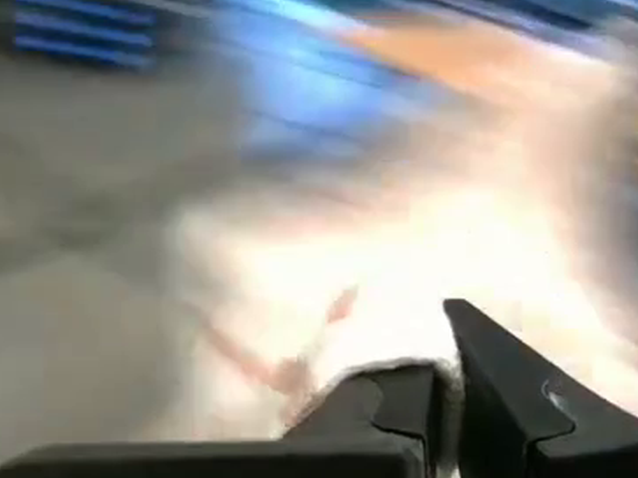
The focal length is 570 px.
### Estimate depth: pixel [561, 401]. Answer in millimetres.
Along the camera's viewing axis, pixel [561, 401] is 64 millimetres out.

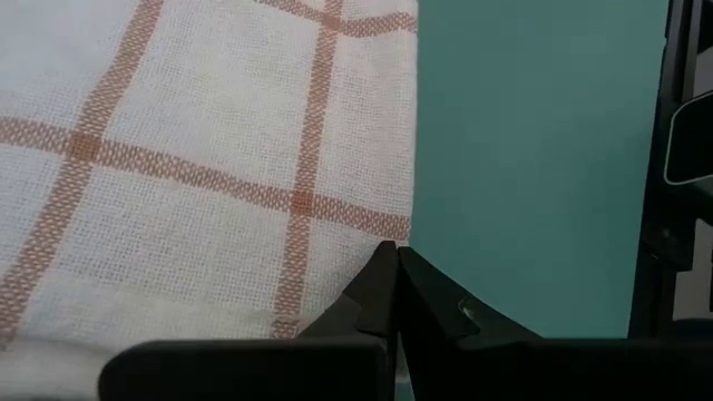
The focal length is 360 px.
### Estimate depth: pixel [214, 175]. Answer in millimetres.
Along the camera's viewing axis, pixel [214, 175] is 108 millimetres out.

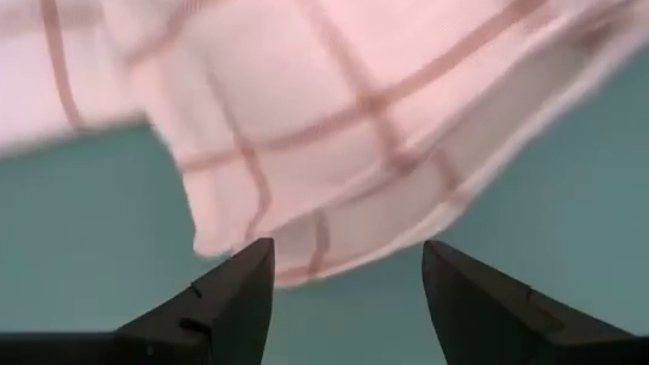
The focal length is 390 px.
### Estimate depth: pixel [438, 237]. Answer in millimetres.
Along the camera's viewing axis, pixel [438, 237] is 174 millimetres out.

